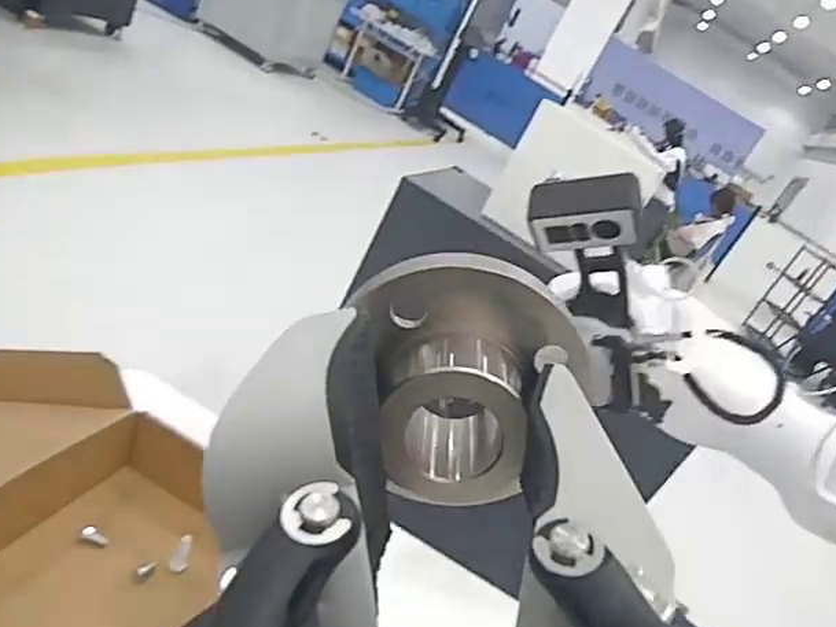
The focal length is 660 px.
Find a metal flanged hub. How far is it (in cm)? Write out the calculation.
Position in the image: (463, 325)
Edges: (454, 253), (504, 497)
Size in the image = √((504 - 454)² + (497 - 253)²) = 249 px
Real size ≈ 5.2 cm
Distance = focal length × real size / size in the image = 660 × 5.2 / 249 = 13.8 cm
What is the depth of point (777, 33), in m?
6.702
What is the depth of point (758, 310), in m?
5.784
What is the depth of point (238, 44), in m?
5.996
